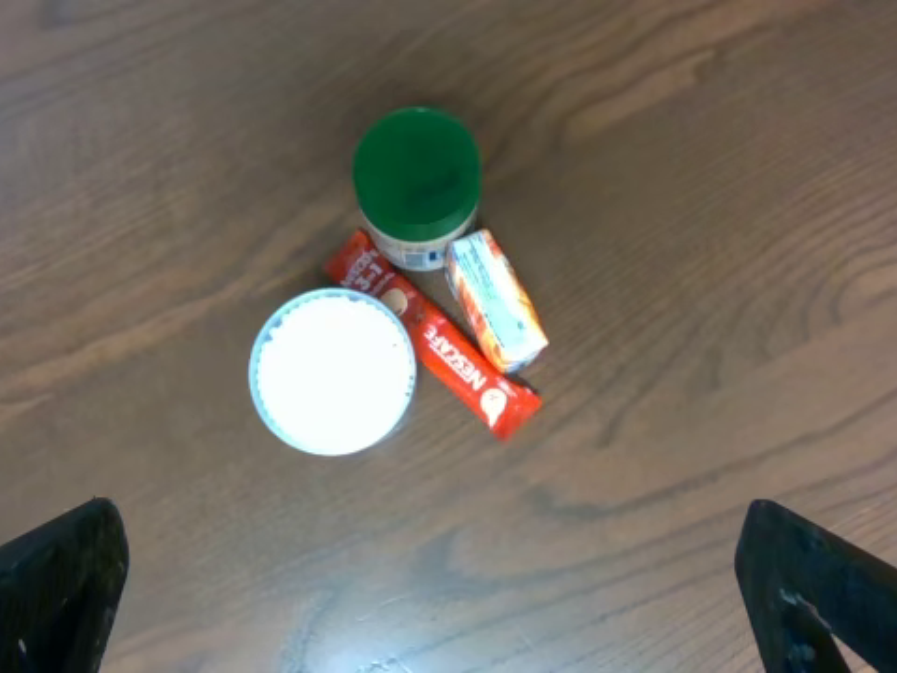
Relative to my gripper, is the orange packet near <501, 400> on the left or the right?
right

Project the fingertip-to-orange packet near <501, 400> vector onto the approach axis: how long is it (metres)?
0.233 m

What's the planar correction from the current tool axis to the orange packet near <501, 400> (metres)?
right: 0.043 m / down: 0.111 m

